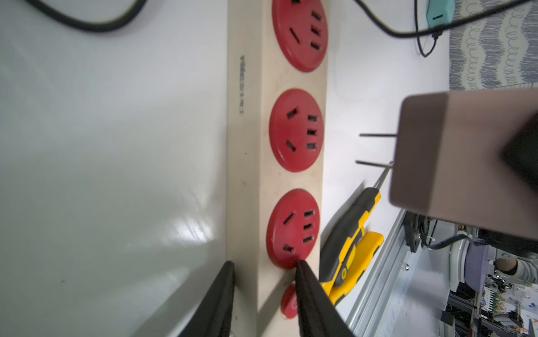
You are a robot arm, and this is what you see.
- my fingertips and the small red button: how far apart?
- The fingertips are 17 millimeters from the small red button.
